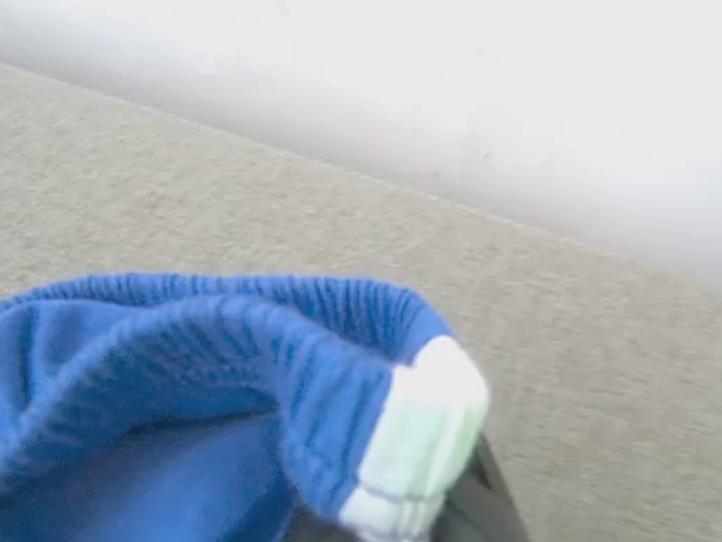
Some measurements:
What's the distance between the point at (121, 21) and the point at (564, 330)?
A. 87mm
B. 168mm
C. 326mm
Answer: C
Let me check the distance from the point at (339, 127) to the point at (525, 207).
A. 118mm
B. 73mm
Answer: A
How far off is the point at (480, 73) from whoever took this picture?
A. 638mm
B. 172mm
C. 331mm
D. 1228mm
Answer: C
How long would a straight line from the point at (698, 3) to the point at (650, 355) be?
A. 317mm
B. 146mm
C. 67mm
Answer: B
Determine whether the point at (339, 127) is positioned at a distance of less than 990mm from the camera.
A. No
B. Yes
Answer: B
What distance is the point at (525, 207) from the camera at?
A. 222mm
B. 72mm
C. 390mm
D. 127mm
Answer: C
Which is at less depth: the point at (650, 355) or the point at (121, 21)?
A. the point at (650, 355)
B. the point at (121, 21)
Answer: A
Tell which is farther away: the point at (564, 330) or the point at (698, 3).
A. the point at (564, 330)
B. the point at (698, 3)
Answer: B
